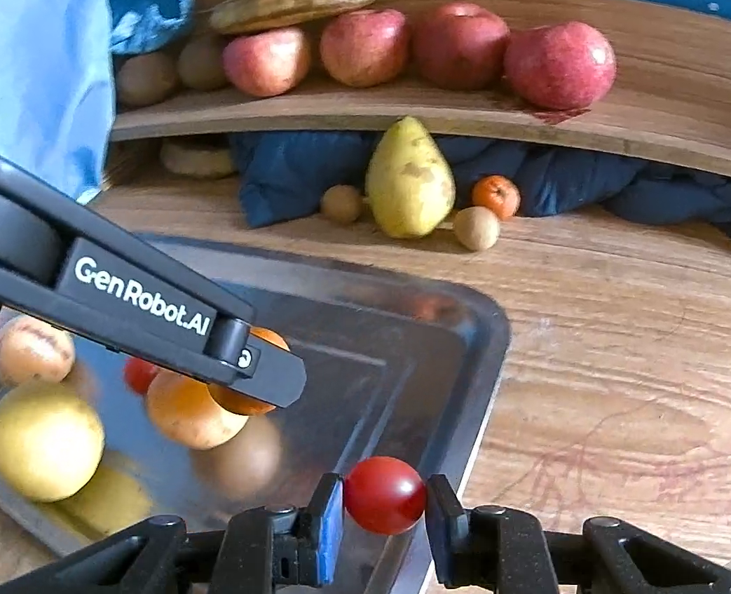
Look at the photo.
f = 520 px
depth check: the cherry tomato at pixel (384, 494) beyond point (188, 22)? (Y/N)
N.
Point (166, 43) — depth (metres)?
0.408
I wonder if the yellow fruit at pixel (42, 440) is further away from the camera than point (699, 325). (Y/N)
N.
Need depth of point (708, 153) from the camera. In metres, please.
0.255
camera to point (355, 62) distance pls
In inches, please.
13.3
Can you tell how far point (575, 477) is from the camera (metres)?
0.192
